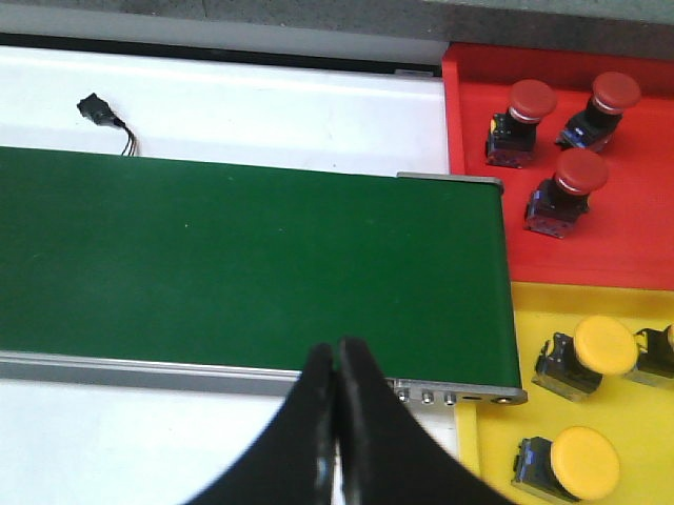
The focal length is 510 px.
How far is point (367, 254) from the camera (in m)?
0.35
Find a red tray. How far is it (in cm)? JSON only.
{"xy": [618, 246], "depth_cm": 43.4}
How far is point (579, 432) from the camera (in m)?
0.29
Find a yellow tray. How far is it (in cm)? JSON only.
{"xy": [633, 412], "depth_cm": 36.7}
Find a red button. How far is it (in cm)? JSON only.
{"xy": [581, 174], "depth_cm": 37.6}
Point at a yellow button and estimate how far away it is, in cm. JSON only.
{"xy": [583, 458], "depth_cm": 28.1}
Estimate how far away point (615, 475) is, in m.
0.28
